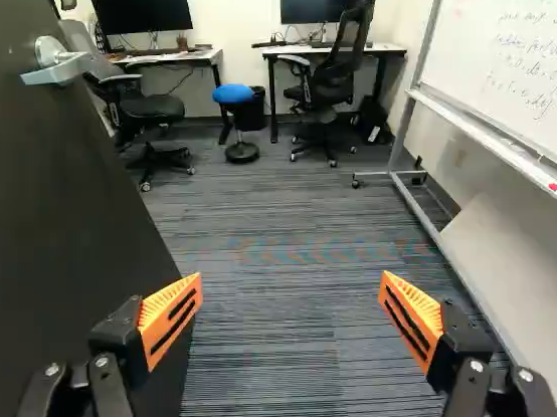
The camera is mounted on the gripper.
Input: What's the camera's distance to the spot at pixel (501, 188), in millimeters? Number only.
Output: 1031
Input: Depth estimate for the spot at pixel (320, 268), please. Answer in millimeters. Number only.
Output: 1260
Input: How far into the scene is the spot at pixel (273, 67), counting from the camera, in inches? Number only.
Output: 95
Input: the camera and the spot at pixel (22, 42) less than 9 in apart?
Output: No.
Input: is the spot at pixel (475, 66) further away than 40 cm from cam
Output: Yes.
